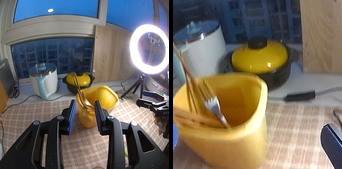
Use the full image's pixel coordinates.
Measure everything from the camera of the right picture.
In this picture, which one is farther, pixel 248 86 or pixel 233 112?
pixel 233 112

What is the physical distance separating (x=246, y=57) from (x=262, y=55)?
3.8 cm

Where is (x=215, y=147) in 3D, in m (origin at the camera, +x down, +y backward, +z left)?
(0.086, -0.221, 0.056)

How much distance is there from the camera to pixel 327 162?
26.8 cm

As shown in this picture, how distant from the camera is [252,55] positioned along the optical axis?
1.338ft

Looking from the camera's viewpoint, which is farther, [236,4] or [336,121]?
[236,4]

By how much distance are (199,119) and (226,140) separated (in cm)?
8.7

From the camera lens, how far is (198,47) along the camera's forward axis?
44.7cm

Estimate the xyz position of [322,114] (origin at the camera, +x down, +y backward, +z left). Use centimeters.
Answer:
(6.7, -35.6, -14.1)

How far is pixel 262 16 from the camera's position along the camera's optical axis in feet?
1.799

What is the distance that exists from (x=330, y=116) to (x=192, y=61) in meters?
0.384

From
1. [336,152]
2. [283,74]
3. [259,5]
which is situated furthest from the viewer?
[259,5]

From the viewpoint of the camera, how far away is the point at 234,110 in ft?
1.050

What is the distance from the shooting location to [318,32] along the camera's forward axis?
407 millimetres

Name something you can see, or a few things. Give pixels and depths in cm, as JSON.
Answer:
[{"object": "yellow plastic utensil holder", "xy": [230, 143], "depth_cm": 20.8}, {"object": "fork", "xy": [213, 104], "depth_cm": 28.9}]

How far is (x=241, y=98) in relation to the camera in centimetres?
29.9

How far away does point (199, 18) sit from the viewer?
0.622 m

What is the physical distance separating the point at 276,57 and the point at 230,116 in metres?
0.180
